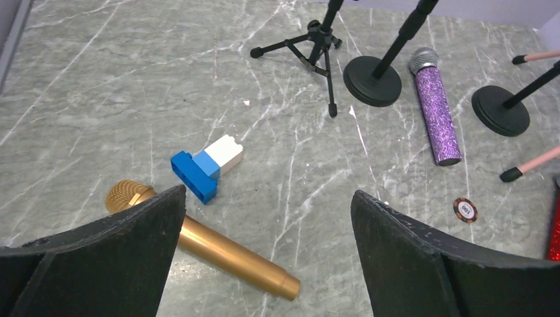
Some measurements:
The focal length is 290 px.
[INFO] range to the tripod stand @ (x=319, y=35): 43 cm
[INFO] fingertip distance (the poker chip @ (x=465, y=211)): 41 cm
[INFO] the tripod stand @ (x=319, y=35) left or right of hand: right
